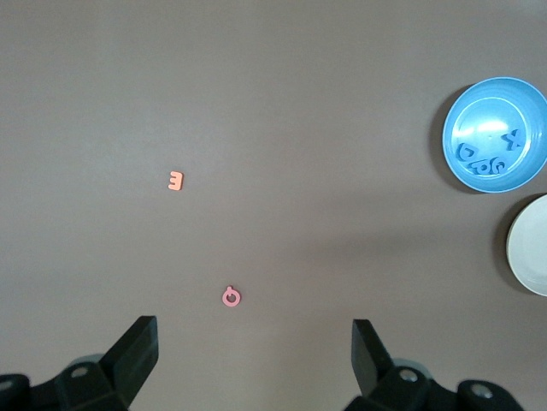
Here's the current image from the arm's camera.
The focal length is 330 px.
Tell me how far it is between the blue letters near (485, 164) and the point at (225, 16). Give it in cm. Number only.
=> 53.0
In this picture, how far from the camera is the point at (225, 16) in cm? Number only.
=> 56.5
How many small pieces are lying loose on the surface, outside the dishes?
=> Two.
How much distance separates the camera from the blue letters near (485, 164) in cm? Number only.
=> 59.7
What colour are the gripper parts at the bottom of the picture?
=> They are black.
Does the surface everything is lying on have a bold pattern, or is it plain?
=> It looks plain and smooth, without any bold pattern.
